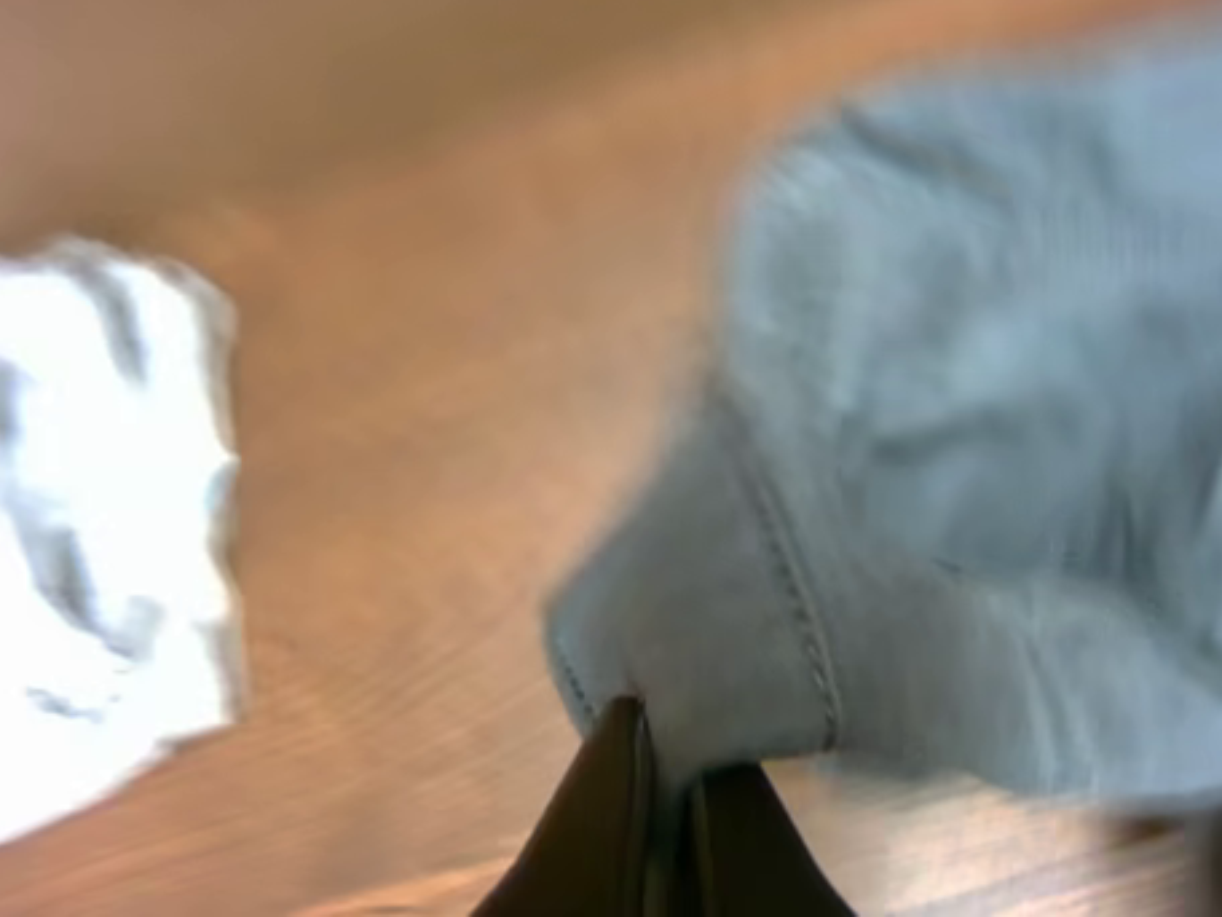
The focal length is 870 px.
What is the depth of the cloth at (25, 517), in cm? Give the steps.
Real span ≈ 28.4 cm
Endpoints: (25, 261), (25, 832)
Span in the image = 832 - 261 = 571 px
Distance = focal length × real span / span in the image = 870 × 28.4 / 571 = 43.3 cm
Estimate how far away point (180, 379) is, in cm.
45.1
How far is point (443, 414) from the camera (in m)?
0.449
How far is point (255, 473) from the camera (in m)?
0.453
